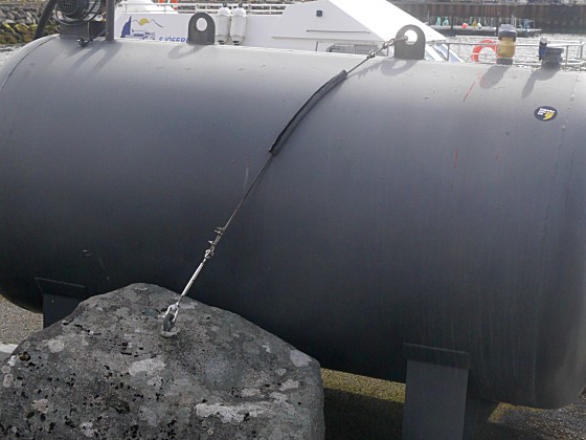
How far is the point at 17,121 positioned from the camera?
4766 mm

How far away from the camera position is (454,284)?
398cm

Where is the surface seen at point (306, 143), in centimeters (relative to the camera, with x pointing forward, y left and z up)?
(424, -6, 33)

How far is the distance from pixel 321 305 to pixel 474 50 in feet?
57.7

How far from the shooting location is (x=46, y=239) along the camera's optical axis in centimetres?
472

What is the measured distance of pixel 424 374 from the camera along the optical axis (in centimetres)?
424

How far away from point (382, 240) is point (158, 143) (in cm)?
112

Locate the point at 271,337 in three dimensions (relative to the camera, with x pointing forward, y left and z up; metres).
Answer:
(4.26, 0.09, -0.51)

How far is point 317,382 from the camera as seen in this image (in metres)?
4.06

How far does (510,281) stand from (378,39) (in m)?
18.0

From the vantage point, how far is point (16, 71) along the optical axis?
16.2ft

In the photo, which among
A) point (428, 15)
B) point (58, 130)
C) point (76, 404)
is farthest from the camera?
point (428, 15)

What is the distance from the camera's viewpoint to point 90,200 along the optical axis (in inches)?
179

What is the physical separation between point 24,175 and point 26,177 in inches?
0.6

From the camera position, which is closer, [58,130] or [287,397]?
[287,397]

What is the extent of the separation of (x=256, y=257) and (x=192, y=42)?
52.7 inches

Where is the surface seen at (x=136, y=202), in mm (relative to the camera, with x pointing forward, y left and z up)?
(4445, 705, 78)

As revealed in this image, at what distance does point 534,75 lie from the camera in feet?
14.0

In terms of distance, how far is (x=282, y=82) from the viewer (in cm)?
449

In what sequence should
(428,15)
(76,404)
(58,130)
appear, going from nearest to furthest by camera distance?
(76,404) → (58,130) → (428,15)

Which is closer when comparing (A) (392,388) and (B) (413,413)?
(B) (413,413)

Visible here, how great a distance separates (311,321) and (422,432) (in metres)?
0.69

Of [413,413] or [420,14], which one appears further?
[420,14]
